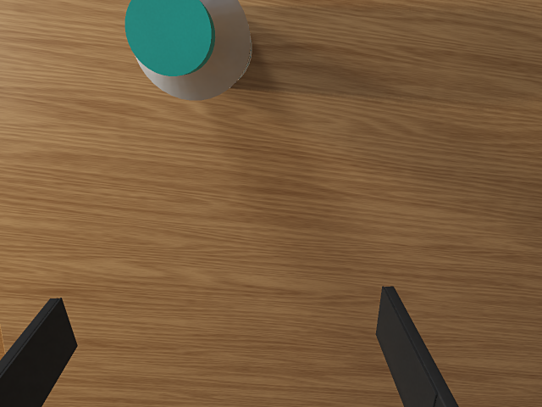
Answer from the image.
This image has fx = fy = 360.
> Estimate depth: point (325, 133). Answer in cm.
29.5cm.
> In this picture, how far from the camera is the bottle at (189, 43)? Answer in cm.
I'd estimate 12.7cm.
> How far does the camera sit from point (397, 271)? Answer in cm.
Somewhere near 34.7cm.
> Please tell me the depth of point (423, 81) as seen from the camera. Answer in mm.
I'd estimate 283mm.
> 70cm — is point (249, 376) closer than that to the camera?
Yes
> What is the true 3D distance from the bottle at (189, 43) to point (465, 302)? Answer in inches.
Around 14.3in, point to point.
